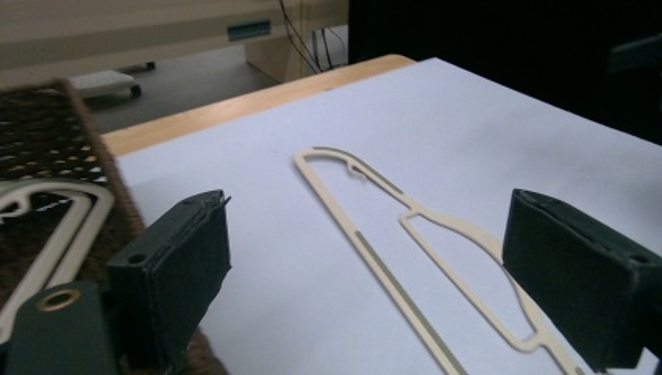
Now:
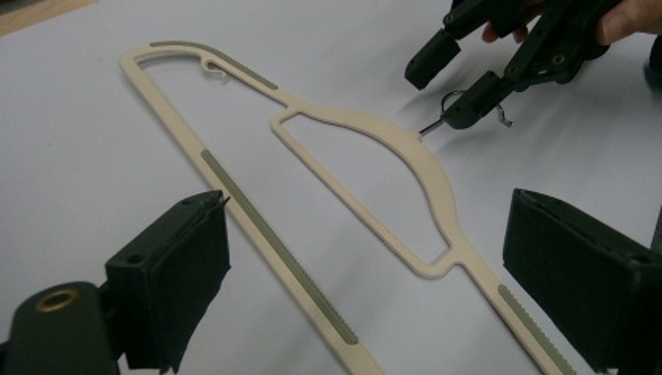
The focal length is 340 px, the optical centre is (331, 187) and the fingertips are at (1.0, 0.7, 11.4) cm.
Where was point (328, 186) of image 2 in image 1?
[444, 272]
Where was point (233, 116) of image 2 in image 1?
[372, 209]
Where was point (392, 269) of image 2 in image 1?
[494, 340]
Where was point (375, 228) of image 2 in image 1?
[480, 308]
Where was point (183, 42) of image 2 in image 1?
[335, 149]
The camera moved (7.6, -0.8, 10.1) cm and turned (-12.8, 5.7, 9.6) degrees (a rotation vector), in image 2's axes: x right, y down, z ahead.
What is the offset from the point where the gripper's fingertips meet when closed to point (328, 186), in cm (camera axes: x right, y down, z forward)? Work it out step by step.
In image 1: (444, 272)
Lens distortion: small
Corrected for the turn = (444, 272) rotated by (12.8, -5.7, -9.6) degrees = (411, 177)
Parallax in x = 411 − 328 = 83 px
Pixels from centre = 411 − 331 = 80 px
Depth = (focal length × move right − pixels from centre × move ahead) ÷ parallax = (340 × 7.6 − 80 × 10.1) ÷ 83 = (2584 − 808) ÷ 83 = 1776 ÷ 83 = 21.4 cm
Right of the camera = (x − centre x) × depth ÷ focal length = (328 − 331) × 21.4 ÷ 340 = -0.2 cm
Down from the camera = (y − centre y) × depth ÷ focal length = (186 − 187) × 21.4 ÷ 340 = -0.1 cm
Offset = (right, down, depth) − fingertips = (-0.2, -0.1, 21.4) − (1.0, 0.7, 11.4) = (-1.2, -0.8, 10.0) cm
Between the fingers? no
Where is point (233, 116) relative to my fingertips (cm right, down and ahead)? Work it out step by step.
In image 1: (372, 209)
Lens distortion: small
Corrected for the turn = (372, 209) rotated by (12.8, -5.7, -9.6) degrees = (335, 129)
Parallax in x = 335 − 233 = 102 px
Pixels from centre = 335 − 331 = 4 px
Depth = (focal length × move right − pixels from centre × move ahead) ÷ parallax = (340 × 7.6 − 4 × 10.1) ÷ 102 = (2584 − 40.4) ÷ 102 = 2543.6 ÷ 102 = 24.9 cm
Right of the camera = (x − centre x) × depth ÷ focal length = (233 − 331) × 24.9 ÷ 340 = -7.2 cm
Down from the camera = (y − centre y) × depth ÷ focal length = (116 − 187) × 24.9 ÷ 340 = -5.2 cm
Offset = (right, down, depth) − fingertips = (-7.2, -5.2, 24.9) − (1.0, 0.7, 11.4) = (-8.2, -5.9, 13.5) cm
Between the fingers? no
